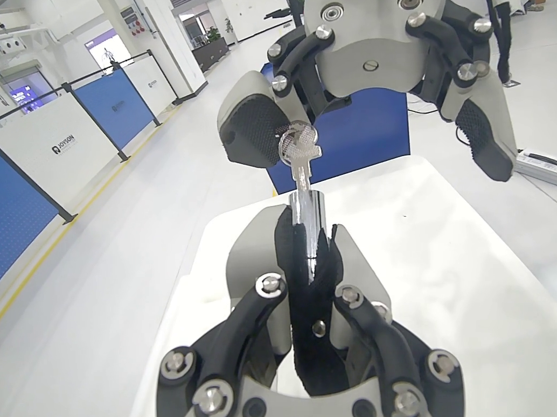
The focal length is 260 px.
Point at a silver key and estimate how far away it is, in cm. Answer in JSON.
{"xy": [298, 149], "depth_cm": 13.6}
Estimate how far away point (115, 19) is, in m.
4.195
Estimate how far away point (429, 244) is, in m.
0.442
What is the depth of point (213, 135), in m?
3.294
